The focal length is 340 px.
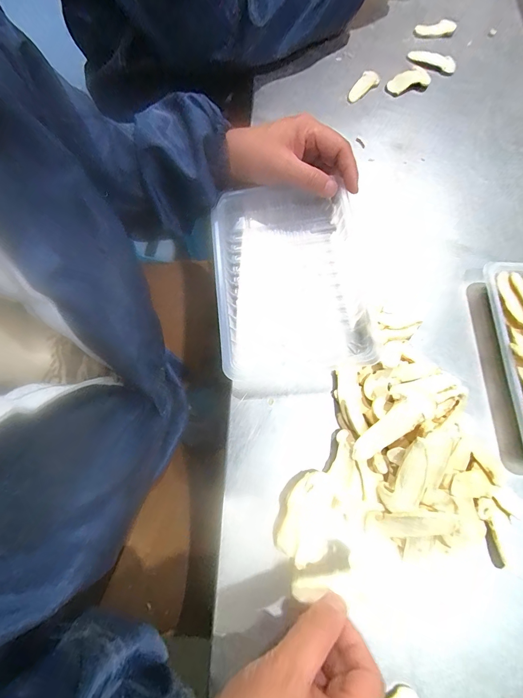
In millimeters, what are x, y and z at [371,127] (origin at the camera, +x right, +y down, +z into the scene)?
(142, -287, 440)

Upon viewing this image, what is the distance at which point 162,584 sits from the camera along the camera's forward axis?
347mm

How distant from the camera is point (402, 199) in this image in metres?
0.409

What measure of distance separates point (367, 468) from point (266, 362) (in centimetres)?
13.2

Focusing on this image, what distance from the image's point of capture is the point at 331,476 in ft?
0.953

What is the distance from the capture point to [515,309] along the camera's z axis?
333mm

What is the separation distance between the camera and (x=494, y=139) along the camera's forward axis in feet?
1.482

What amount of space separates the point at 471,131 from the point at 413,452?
43.6 cm

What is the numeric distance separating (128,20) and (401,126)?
14.68 inches

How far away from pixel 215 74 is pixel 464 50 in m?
0.379

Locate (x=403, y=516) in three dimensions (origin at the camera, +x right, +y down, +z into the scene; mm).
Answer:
(114, 135, 273)

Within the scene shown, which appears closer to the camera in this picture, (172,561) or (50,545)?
(50,545)

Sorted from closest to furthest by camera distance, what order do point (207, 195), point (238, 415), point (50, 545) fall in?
1. point (50, 545)
2. point (238, 415)
3. point (207, 195)

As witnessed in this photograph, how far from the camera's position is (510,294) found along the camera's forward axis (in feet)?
1.116

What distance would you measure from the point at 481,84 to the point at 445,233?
0.283 meters

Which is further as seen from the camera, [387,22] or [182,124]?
[387,22]

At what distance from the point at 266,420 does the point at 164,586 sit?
205 millimetres

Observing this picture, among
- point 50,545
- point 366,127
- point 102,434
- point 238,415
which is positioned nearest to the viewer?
point 50,545

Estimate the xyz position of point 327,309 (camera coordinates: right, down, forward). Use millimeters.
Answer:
(68, -41, 350)

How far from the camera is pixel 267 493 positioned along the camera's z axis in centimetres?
29.9

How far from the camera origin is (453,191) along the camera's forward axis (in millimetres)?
412

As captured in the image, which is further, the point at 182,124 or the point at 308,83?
the point at 308,83

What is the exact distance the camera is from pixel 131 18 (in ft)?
1.402
